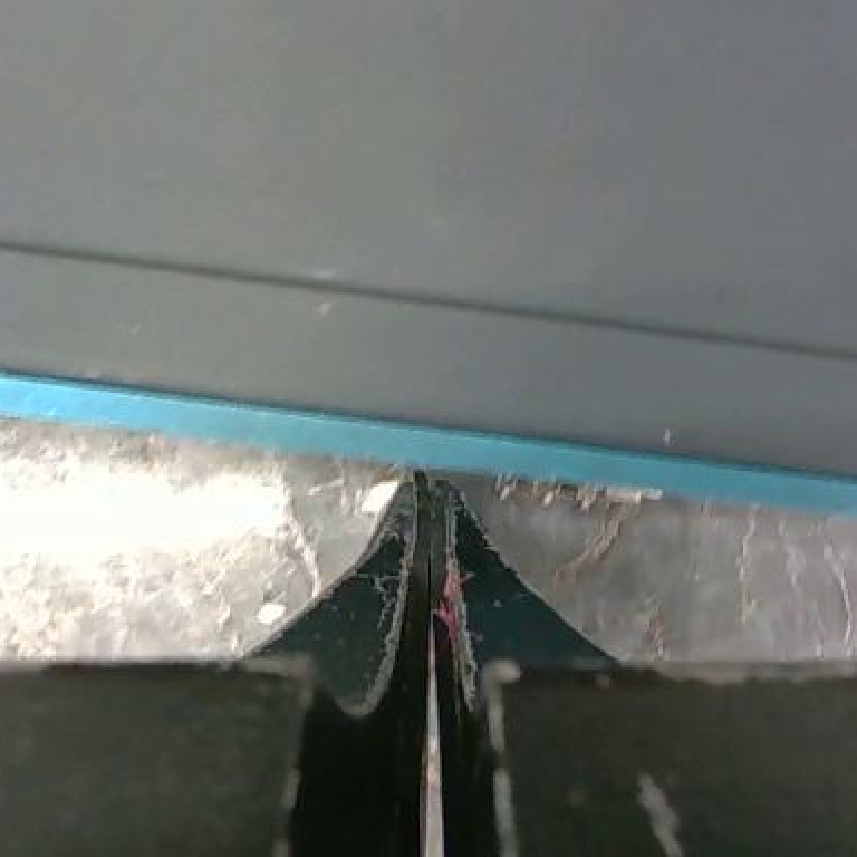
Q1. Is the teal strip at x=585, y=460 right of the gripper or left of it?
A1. right

